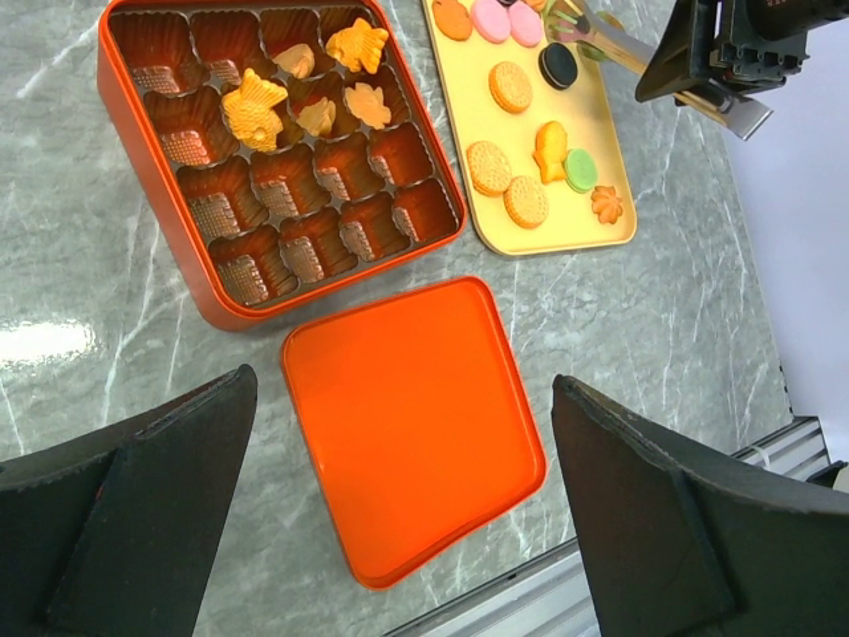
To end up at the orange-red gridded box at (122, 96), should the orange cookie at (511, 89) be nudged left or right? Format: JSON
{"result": "left"}

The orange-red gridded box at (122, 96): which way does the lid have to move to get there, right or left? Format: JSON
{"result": "left"}

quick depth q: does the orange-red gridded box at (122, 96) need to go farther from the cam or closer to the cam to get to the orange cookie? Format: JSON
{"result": "farther"}

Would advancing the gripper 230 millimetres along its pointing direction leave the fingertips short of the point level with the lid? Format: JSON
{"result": false}

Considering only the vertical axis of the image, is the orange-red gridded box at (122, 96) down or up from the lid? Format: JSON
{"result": "up"}

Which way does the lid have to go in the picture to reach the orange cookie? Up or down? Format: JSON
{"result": "up"}

